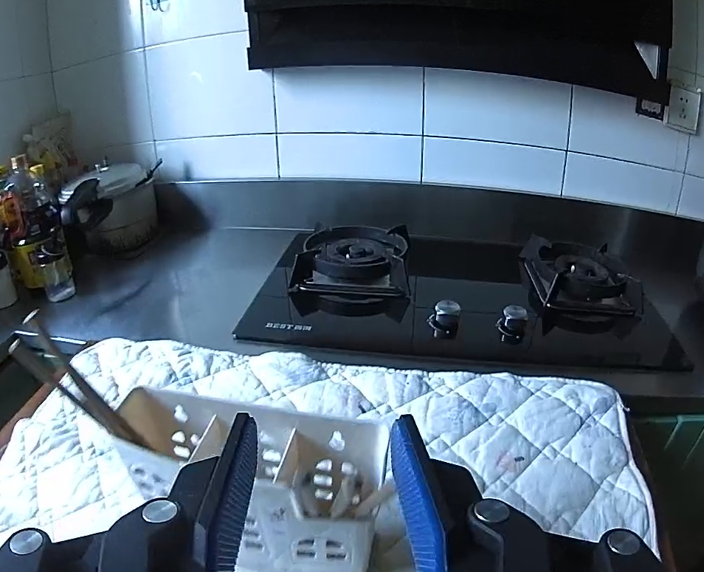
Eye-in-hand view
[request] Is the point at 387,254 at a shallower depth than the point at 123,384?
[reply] No.
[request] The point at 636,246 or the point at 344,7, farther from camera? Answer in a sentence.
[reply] That would be the point at 636,246.
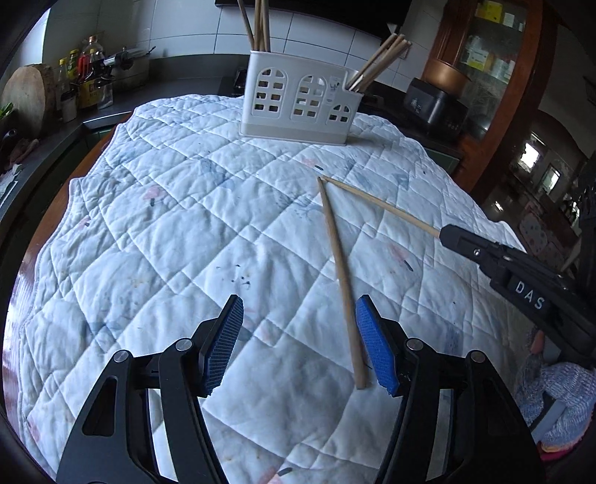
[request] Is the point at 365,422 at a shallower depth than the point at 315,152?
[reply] Yes.
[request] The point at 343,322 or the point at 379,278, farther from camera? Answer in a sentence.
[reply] That would be the point at 379,278.
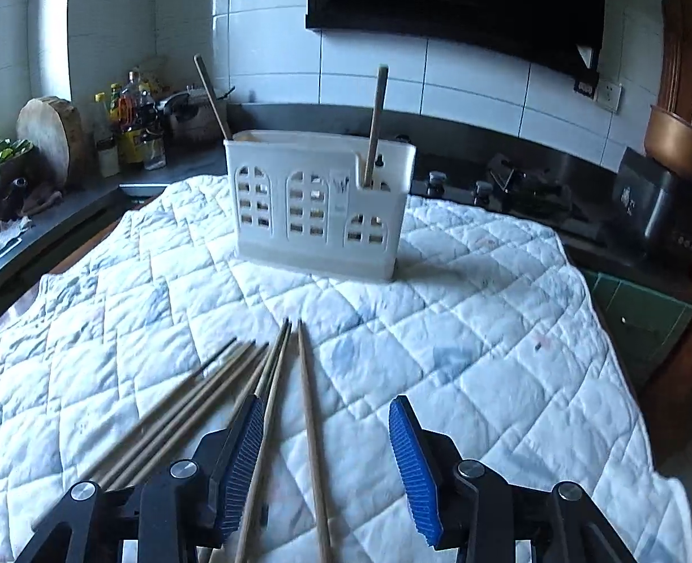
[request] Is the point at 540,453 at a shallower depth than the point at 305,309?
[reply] Yes.
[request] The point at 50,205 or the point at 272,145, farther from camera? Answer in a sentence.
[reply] That would be the point at 50,205.
